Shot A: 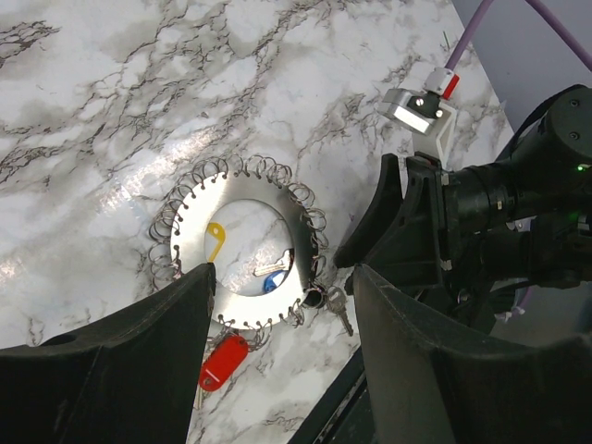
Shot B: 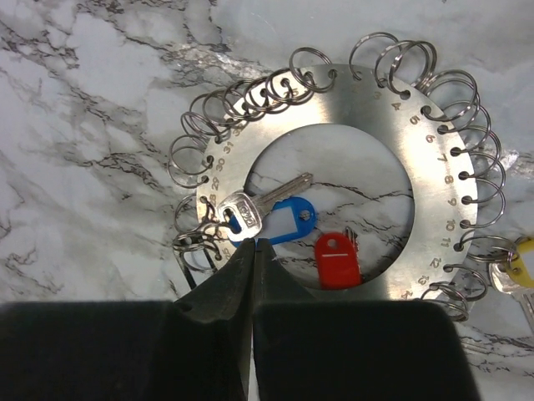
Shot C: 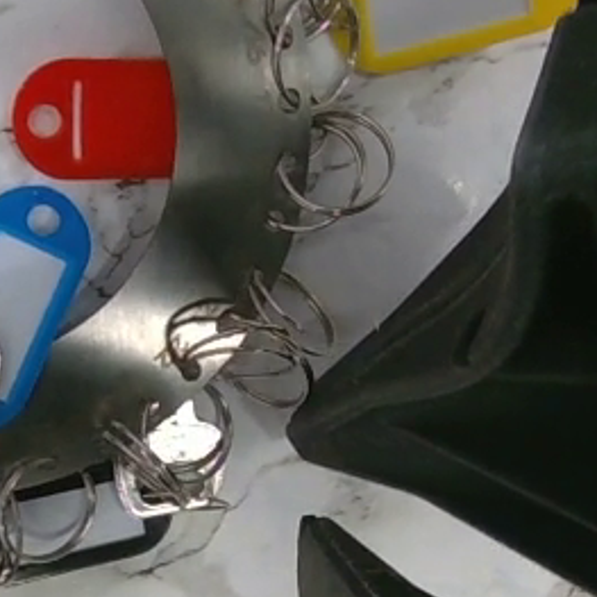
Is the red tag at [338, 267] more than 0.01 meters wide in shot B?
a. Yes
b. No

a.

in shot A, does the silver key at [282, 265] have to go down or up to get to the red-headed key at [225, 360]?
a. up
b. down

b.

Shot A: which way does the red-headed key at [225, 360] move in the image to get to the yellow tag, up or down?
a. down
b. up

b.

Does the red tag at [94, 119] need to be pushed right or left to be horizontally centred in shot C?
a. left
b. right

b.

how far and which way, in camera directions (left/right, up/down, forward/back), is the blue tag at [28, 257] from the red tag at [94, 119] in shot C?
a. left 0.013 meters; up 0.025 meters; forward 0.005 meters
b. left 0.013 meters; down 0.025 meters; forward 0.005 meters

b.

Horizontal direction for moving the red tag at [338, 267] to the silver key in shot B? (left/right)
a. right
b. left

b.

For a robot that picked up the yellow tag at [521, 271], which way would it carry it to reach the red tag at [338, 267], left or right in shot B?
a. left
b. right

a.

